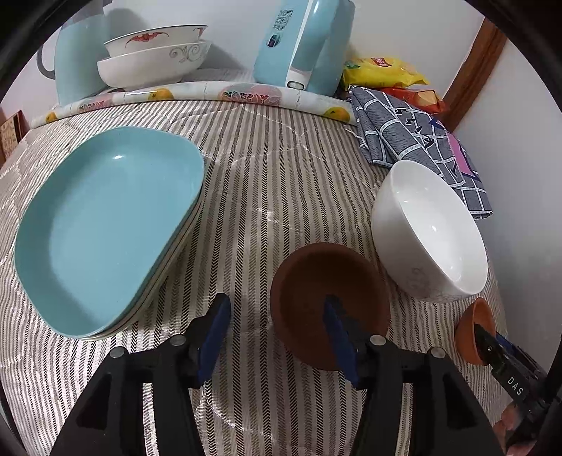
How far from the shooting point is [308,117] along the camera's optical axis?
259 millimetres

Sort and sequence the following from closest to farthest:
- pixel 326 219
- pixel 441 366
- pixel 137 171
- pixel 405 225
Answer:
pixel 441 366 → pixel 405 225 → pixel 137 171 → pixel 326 219

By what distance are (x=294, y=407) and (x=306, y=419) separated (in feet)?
0.04

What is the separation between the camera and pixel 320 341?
0.11m

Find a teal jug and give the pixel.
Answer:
[76,63]

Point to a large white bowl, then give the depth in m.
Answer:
(427,228), 0.171 m

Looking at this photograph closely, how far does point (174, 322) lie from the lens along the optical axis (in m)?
0.11

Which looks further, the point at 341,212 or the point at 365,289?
the point at 341,212

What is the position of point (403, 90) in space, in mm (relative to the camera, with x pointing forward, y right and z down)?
(262, 225, -275)

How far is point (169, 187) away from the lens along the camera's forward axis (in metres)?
0.13

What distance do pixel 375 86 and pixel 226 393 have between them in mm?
464

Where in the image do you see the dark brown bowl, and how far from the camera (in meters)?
(316, 284), 0.130 meters

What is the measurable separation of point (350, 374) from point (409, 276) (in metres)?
0.08

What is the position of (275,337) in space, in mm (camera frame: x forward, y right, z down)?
(121, -1, 56)

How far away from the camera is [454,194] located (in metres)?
0.16

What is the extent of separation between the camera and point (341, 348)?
8.2 cm

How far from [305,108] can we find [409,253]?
239mm

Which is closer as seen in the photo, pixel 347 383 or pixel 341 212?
pixel 347 383

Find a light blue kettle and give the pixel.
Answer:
(302, 46)

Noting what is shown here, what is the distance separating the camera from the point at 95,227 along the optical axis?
0.11 m

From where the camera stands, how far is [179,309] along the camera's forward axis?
116 mm
